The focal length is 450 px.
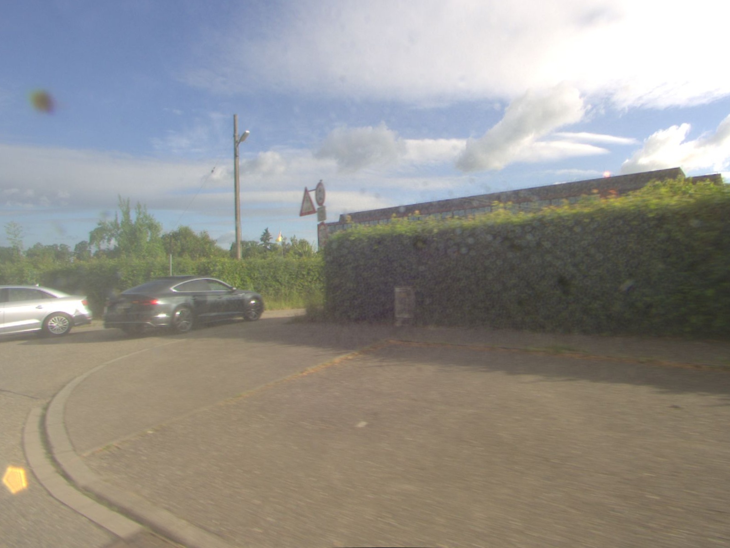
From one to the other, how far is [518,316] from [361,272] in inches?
146

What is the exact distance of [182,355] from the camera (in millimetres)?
7847

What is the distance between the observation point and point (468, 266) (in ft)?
29.4

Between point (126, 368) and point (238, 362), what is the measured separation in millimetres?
1660

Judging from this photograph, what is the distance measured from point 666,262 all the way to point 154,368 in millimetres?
8109

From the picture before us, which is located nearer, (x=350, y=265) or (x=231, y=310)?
(x=350, y=265)

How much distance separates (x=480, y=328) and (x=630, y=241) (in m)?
3.01

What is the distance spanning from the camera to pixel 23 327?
11.6m

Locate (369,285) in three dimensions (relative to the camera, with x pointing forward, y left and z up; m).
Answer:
(10.42, -0.11, -0.25)

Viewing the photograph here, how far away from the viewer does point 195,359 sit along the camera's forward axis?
24.1ft

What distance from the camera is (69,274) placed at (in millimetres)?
19498

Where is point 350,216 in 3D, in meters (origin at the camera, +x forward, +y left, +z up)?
(11.11, 0.35, 1.35)

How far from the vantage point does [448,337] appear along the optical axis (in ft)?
26.3

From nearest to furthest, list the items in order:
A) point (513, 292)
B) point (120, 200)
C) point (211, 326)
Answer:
point (513, 292), point (211, 326), point (120, 200)

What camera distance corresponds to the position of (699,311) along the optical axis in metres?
6.76

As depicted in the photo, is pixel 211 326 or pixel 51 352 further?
pixel 211 326

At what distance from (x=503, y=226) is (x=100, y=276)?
1571cm

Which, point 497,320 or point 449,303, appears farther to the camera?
point 449,303

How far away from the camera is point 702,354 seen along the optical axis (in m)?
5.91

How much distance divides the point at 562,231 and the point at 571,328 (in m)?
1.67

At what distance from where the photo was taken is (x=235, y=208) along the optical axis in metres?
19.9

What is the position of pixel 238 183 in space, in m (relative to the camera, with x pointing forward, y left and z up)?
(20.04, 5.54, 3.81)

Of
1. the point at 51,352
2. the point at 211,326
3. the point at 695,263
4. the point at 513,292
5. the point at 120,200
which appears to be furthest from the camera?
the point at 120,200
